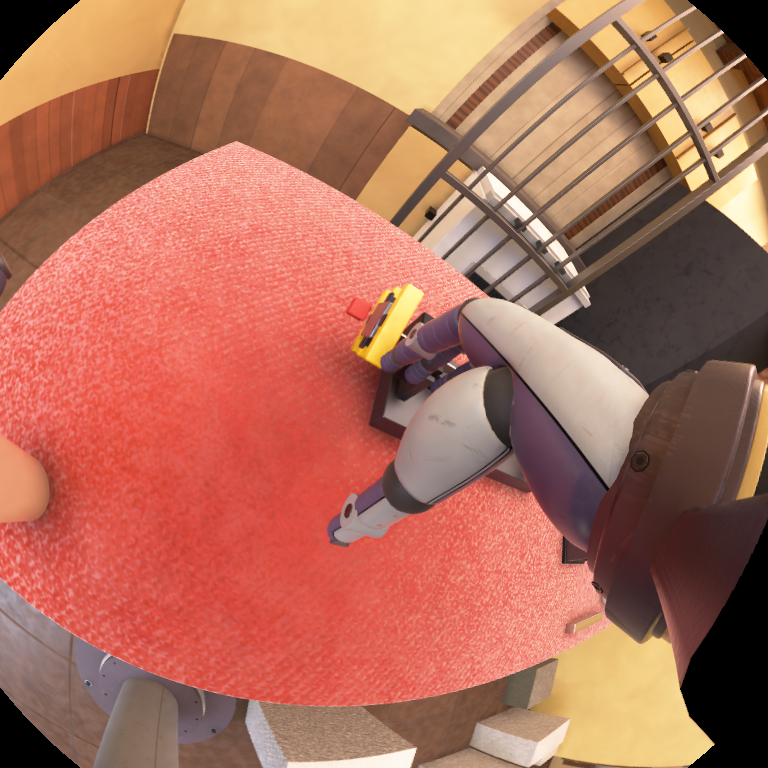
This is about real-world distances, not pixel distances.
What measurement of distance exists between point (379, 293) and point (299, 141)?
1702mm

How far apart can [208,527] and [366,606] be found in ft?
0.487

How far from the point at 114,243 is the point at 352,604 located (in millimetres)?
430

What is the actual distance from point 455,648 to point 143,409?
38.0cm

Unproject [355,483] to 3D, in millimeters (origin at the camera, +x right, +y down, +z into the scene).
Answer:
(-26, 90, 256)

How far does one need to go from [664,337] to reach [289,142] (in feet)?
7.163

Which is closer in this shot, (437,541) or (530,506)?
(437,541)

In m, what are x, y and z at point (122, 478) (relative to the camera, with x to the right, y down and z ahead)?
(-0.192, 0.069, 0.148)

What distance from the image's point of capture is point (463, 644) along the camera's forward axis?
0.229m

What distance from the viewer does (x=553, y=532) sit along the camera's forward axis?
392 millimetres

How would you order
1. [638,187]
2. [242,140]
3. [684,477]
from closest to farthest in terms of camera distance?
[684,477]
[638,187]
[242,140]

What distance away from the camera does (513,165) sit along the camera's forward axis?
4.027 ft

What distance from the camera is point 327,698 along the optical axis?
144 millimetres

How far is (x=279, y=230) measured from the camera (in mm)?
335

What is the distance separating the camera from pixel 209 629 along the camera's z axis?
13.5cm

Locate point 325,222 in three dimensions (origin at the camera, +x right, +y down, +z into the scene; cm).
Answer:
(-8.8, -24.3, 39.3)

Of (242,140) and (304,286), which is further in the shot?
(242,140)

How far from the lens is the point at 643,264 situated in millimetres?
937

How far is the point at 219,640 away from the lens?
0.439 ft

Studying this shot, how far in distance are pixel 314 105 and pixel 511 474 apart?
1.940 metres

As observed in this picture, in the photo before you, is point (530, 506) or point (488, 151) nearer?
point (530, 506)

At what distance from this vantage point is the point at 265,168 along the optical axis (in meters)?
0.378

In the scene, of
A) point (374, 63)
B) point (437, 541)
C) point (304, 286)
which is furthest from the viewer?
point (374, 63)
